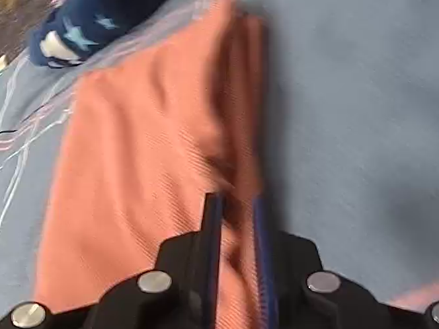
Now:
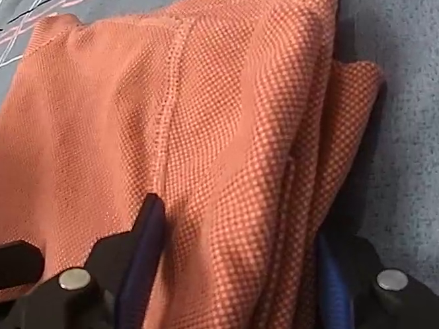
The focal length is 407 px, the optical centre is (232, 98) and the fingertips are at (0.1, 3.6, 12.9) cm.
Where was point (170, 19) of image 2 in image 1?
[173, 42]
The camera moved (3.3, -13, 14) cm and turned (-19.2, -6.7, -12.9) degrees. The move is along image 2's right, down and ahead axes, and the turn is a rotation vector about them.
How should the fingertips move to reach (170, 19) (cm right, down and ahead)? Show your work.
In image 1: (173, 42)
Lens distortion: small
Without the rotation = (173, 42) rotated by (19.2, 6.7, 12.9) degrees = (249, -115)
Parallax in y = -115 - 19 = -134 px
Pixels from centre = -115 - 98 = -213 px
Depth = (focal length × move down - pixels from centre × move ahead) / parallax = (407 × (-13) - (-213) × 14) / (-134) = (-5291 - (-2982)) / (-134) = -2309 / (-134) = 17.2 cm
Right of the camera = (x - centre x) × depth / focal length = (170 - 232) × 17.2 / 407 = -2.6 cm
Down from the camera = (y - centre y) × depth / focal length = (19 - 98) × 17.2 / 407 = -3.3 cm
From the fingertips = (right, down, depth) - fingertips = (-2.6, -3.3, 17.2) - (0.1, 3.6, 12.9) = (-2.7, -6.9, 4.3) cm
Between the fingers? no
